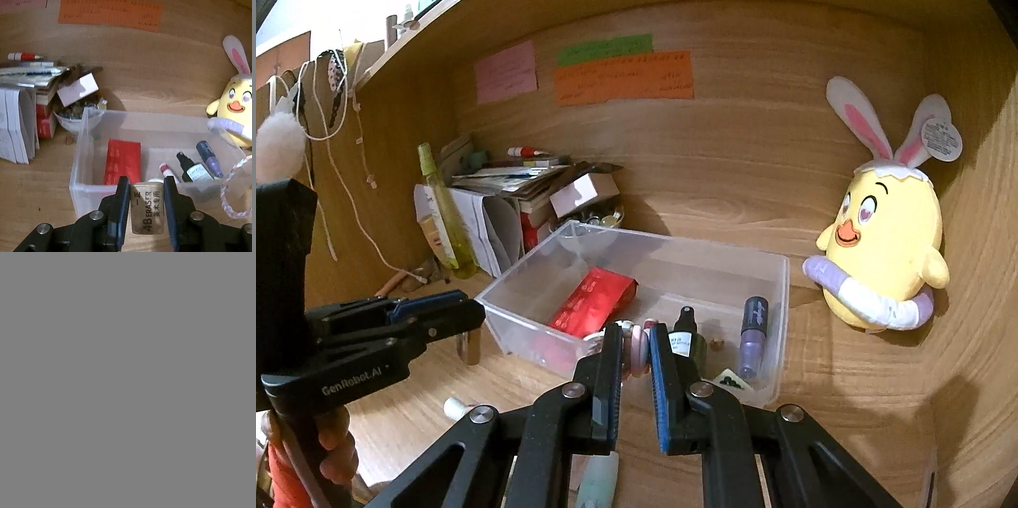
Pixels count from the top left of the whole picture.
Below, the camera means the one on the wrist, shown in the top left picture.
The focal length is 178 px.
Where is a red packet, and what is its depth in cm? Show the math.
Pixel: (122, 163)
Edge pixels: (106, 162), (140, 162)
Apparent span = 140 - 106 = 34 px
Physical span ~ 5.5 cm
Distance = focal length * physical span / apparent span = 178 * 5.5 / 34 = 28.8 cm
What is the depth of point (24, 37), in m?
0.26
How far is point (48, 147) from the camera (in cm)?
30.0
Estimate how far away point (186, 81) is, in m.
0.42
